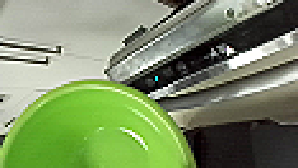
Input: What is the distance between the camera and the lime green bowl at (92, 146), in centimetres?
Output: 20.3
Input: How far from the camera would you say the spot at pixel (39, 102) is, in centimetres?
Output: 18.2
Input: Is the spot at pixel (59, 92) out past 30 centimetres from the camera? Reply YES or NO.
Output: NO
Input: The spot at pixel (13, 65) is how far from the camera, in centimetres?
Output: 97.6
